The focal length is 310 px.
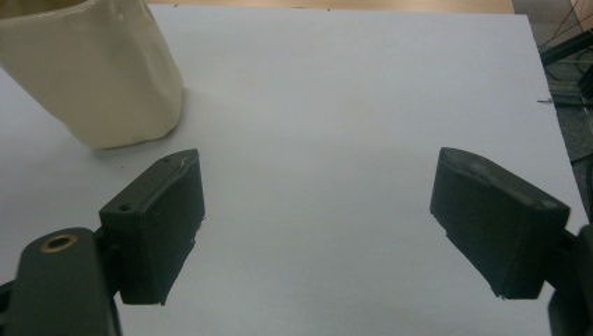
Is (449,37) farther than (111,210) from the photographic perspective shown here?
Yes

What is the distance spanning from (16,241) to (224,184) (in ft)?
0.48

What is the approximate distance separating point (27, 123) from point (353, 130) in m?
0.30

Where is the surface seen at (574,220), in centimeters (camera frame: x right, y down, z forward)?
(16.2, 3.1, 17.6)

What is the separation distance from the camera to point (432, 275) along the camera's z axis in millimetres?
166

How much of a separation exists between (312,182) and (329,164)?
0.77 inches

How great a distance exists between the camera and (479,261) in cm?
7.9

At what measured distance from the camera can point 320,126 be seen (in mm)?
240

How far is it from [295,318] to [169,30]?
13.66 inches

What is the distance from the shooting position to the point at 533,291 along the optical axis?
0.07 meters

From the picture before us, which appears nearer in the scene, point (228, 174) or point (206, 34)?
point (228, 174)

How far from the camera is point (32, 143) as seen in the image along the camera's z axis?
0.867 ft

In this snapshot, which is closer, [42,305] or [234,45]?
[42,305]

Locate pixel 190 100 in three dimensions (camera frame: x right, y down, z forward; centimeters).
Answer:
(-9.6, -6.1, 27.6)

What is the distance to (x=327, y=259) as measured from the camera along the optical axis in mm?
177

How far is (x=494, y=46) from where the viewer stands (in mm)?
276

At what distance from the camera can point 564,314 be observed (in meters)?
0.06
